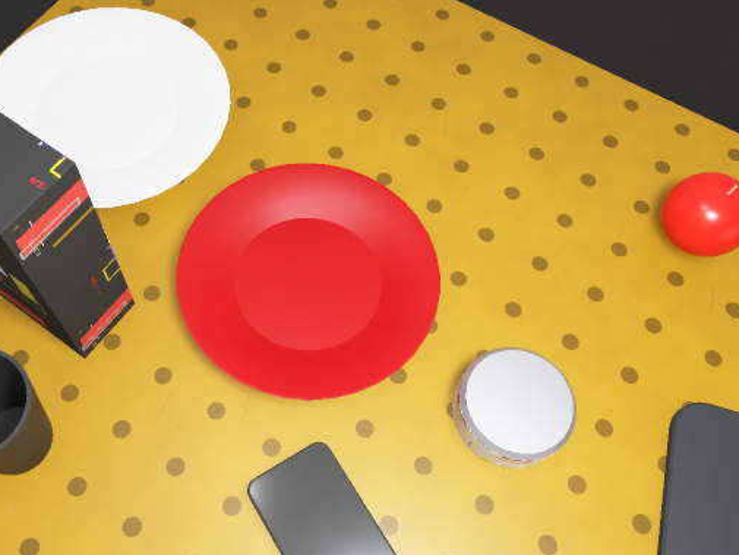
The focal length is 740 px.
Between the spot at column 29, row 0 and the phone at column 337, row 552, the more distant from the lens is the spot at column 29, row 0.
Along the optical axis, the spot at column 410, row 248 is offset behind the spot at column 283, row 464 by 8.4 cm.
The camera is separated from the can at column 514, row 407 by 54.6 cm.
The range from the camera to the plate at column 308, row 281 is 60.6 cm.
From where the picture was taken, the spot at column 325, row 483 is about 53.2 cm away.
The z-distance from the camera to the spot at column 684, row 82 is 204.0 cm.
